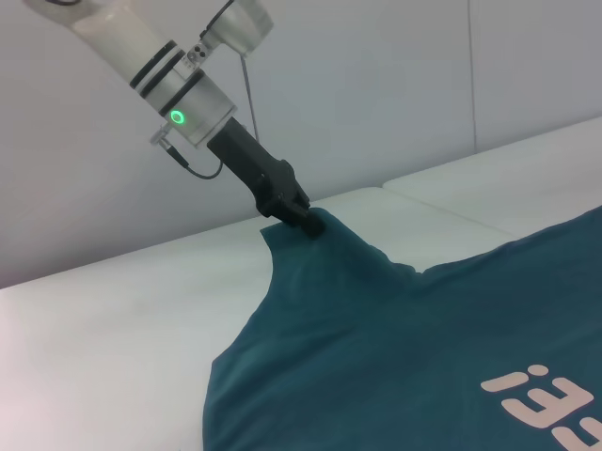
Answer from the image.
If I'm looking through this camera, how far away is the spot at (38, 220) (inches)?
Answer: 31.5 in
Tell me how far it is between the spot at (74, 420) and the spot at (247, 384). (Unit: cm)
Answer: 14.3 cm
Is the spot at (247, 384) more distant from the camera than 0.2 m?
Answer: Yes
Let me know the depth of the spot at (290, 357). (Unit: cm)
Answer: 47.2 cm
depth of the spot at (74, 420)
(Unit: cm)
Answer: 46.0 cm
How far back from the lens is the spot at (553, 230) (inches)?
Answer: 24.8 in
